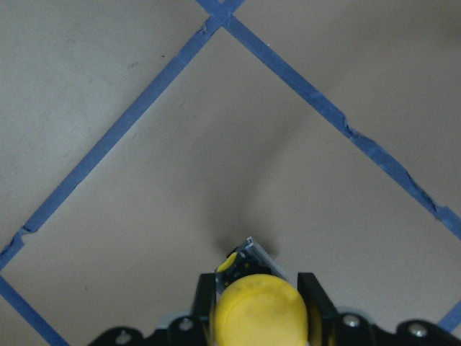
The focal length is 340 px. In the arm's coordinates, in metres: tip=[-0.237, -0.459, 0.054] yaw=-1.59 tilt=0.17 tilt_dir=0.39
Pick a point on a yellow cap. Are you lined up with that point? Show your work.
Yellow cap: pixel (259, 313)
Going straight down, the gripper lands at: (256, 293)
Offset right in the image ≈ 0.002 m
Offset up in the image ≈ -0.002 m
Image right, in the arm's axes = (cos(yaw), sin(yaw)) = (cos(-1.59), sin(-1.59)) = (-0.019, -1.000)
Image up, in the arm's axes = (-sin(yaw), cos(yaw)) = (1.000, -0.019)
Move = offset right × image right + offset up × image up = 0.002 × (-0.019, -1.000) + (-0.002) × (1.000, -0.019) = (-0.002, -0.002) m
Target = tip + move = (-0.237, -0.459) + (-0.002, -0.002) = (-0.239, -0.461) m
Distance to move = √((-0.002)² + (-0.002)²) = 0.003 m
Lined up (within 0.02 m)? 0.003 < 0.02, so yes
